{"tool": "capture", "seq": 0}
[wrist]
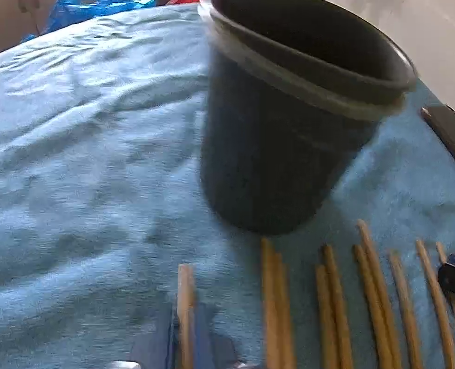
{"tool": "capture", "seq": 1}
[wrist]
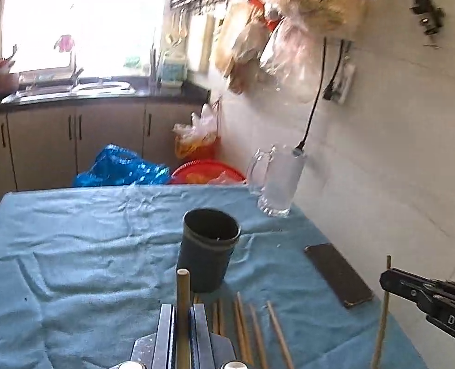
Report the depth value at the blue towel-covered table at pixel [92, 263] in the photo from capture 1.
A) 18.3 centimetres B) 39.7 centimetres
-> B
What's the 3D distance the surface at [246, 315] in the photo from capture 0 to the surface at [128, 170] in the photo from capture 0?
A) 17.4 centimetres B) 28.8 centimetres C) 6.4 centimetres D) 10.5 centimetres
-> D
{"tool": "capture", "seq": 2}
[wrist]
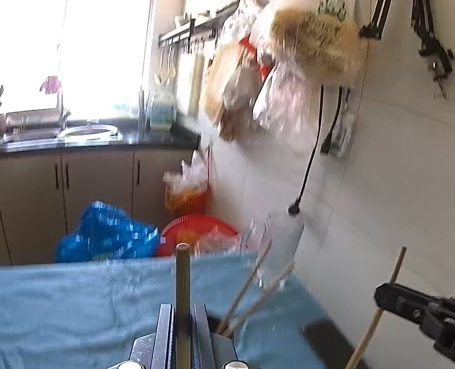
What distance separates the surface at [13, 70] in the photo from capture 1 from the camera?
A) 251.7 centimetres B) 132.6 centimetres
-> B
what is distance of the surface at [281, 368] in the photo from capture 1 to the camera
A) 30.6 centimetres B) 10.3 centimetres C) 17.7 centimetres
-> A
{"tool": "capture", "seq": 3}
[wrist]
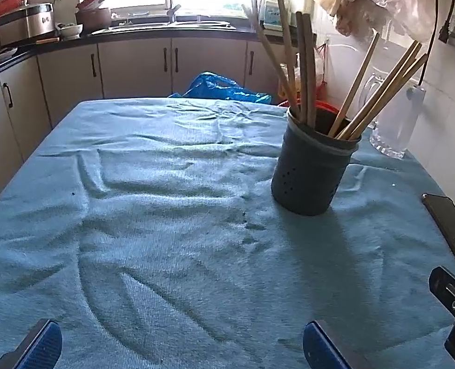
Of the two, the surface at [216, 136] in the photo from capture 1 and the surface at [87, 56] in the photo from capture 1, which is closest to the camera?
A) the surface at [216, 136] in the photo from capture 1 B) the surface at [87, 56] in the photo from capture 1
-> A
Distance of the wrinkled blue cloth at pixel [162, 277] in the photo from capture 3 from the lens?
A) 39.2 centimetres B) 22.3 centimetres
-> B
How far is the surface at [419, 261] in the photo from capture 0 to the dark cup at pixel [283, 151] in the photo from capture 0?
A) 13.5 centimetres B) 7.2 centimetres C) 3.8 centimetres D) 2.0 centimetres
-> A
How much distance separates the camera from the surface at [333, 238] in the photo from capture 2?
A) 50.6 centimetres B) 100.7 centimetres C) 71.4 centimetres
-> C
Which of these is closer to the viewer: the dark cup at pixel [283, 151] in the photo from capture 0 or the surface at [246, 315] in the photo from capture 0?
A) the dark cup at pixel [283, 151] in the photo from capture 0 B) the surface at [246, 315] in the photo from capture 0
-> A
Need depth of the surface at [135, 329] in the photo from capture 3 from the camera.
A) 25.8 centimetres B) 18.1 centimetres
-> B
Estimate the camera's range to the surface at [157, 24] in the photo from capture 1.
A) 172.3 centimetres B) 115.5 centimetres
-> A
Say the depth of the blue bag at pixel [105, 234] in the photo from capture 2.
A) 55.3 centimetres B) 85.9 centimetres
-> B
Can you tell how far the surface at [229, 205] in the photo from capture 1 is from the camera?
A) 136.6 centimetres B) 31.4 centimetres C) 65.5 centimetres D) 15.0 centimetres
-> C
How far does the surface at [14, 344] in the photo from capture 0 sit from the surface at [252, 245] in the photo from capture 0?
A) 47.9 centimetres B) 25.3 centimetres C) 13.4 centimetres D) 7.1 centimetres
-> C
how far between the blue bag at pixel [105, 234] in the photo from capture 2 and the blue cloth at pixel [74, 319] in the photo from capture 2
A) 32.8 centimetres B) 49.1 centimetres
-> B
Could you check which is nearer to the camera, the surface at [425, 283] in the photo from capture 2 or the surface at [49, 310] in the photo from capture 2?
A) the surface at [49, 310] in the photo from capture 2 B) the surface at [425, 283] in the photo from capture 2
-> A
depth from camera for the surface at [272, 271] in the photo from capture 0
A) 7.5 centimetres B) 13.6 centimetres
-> B
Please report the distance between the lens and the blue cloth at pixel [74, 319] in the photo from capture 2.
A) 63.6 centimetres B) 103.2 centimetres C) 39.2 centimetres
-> C
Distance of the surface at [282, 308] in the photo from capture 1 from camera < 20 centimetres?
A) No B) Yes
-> A
